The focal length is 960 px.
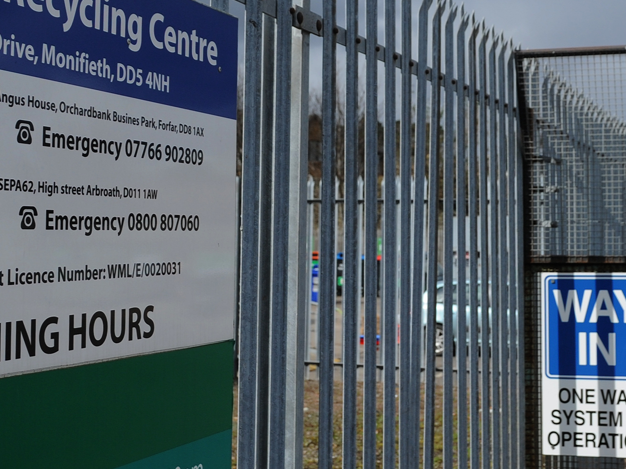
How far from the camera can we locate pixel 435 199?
351cm

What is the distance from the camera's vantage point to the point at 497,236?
433 centimetres

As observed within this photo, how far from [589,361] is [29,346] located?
3253 mm

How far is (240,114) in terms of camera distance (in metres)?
2.48

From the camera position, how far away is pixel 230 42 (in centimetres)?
229

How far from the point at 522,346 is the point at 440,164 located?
134 centimetres

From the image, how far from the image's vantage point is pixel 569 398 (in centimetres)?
446

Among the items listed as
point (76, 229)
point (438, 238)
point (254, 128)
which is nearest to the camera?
point (76, 229)

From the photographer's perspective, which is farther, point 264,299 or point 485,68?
point 485,68

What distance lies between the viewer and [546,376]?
4.52m

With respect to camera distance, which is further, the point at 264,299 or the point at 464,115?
the point at 464,115

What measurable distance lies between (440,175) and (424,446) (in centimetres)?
109

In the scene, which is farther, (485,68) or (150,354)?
(485,68)

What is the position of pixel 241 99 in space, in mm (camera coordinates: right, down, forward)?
(-180, -347, 2472)

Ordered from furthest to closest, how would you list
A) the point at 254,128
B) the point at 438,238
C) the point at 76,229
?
the point at 438,238, the point at 254,128, the point at 76,229

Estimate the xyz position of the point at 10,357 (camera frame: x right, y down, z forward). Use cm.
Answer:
(-53, 21, 174)

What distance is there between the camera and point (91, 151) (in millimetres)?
1885

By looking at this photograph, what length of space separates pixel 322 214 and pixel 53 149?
1120mm

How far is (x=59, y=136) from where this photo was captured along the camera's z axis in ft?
5.95

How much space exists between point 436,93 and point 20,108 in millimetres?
2130

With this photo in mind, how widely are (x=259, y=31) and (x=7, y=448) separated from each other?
1.20 metres

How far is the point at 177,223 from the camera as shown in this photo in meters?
2.13

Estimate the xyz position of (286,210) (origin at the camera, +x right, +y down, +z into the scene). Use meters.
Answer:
(-0.07, -0.07, 2.57)
